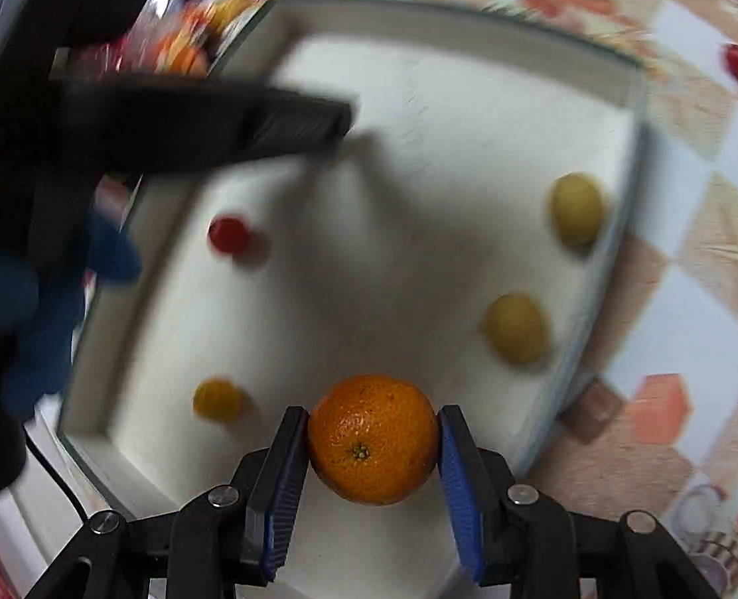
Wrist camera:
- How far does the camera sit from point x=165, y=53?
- 14.5 inches
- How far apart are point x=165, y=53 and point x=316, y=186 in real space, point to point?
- 14.3 inches
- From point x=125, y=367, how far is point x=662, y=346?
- 10.8 inches
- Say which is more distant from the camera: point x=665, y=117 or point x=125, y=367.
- Point x=125, y=367
